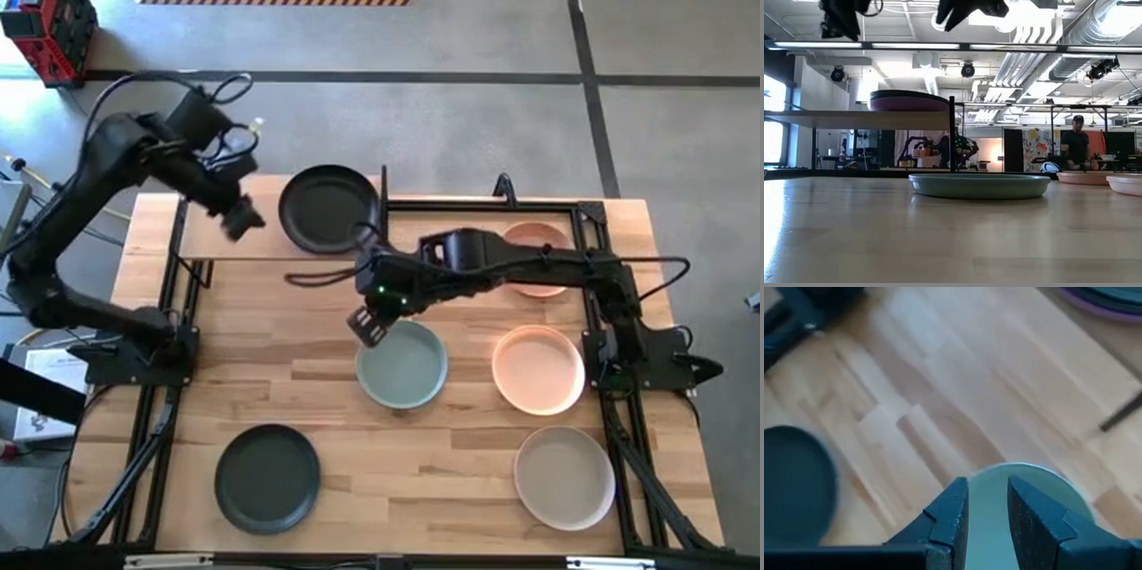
Teleop check — nudging the hand 120 mm forward, would it still be short of the little open at (x=988, y=499)?
Answer: yep
